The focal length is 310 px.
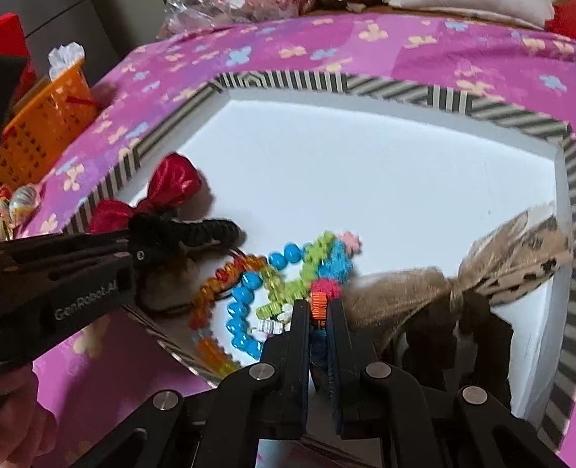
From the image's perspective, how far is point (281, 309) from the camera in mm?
142

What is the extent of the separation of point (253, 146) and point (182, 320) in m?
0.153

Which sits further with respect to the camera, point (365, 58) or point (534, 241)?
point (365, 58)

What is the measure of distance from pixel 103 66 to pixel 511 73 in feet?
4.846

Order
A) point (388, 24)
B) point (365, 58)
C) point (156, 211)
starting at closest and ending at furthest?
1. point (156, 211)
2. point (365, 58)
3. point (388, 24)

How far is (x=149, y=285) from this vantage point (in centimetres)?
18.9

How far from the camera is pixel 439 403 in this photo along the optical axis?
6.4 centimetres

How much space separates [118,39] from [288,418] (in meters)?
1.876

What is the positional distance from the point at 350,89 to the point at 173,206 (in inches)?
6.52

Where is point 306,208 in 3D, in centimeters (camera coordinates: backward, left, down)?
(-19.6, -1.2, -1.6)

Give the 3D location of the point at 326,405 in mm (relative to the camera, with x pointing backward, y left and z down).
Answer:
(-121, -16, 76)

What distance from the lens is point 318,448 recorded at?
87mm

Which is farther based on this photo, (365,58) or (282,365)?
(365,58)

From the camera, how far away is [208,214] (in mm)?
218

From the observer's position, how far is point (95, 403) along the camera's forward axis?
151 mm

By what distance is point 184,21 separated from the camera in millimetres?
636

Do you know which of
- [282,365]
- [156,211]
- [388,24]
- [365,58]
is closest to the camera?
[282,365]

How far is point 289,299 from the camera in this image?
0.146 metres

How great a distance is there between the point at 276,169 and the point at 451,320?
0.533 feet

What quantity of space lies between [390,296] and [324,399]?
0.181 feet

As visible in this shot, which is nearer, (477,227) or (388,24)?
(477,227)

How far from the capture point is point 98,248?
124 mm

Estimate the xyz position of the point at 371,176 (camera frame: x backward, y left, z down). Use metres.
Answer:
(-0.199, -0.055, -0.038)
